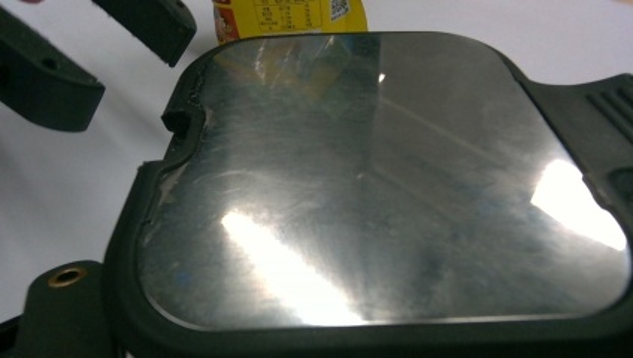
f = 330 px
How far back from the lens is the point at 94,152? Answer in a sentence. The distance from the camera to the point at 94,152 is 17.8 centimeters.
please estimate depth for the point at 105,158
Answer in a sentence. The distance between the lens and the point at 105,158 is 17.6 centimeters.
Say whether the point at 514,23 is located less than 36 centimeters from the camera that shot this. yes
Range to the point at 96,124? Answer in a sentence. The point at 96,124 lies at roughly 19.2 centimeters from the camera.
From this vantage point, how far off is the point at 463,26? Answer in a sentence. Measured from the camera, the point at 463,26 is 23.5 centimeters away.
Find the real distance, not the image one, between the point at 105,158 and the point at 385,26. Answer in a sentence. From the point at 105,158 to the point at 385,26 it is 20.6 centimeters.
